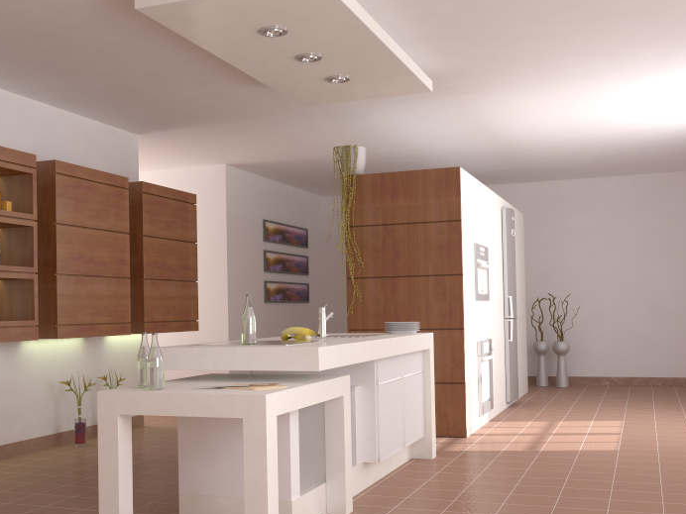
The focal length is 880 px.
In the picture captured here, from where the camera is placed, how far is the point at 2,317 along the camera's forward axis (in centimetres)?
559

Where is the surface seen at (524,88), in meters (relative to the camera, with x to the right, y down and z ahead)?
(1.28, -1.19, 6.37)

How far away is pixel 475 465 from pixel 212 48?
9.41 ft

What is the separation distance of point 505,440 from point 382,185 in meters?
2.09

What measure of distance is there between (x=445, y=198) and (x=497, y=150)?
7.78 feet

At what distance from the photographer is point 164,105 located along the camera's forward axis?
21.3 feet

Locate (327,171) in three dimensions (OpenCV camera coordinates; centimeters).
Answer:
(-17, -94, 981)

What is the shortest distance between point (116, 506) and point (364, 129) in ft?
15.7

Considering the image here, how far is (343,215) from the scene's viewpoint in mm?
6778

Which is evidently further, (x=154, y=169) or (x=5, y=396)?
(x=154, y=169)

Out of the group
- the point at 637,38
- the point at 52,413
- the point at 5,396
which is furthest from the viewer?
the point at 52,413

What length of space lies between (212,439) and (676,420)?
191 inches

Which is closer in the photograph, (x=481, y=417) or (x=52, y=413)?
(x=52, y=413)

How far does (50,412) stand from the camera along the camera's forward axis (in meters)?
6.18

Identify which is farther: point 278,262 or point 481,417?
point 278,262

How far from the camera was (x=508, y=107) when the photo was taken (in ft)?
22.8

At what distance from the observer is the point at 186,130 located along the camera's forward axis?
7.38 m

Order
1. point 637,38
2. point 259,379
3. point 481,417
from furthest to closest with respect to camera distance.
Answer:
point 481,417 > point 637,38 > point 259,379

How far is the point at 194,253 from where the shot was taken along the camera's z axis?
25.0 feet

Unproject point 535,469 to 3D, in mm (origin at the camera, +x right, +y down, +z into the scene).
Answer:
(1121, 1243, 5161)

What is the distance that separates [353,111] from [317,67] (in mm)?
1778

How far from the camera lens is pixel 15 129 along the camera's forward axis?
19.6ft

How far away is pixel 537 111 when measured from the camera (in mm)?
7114
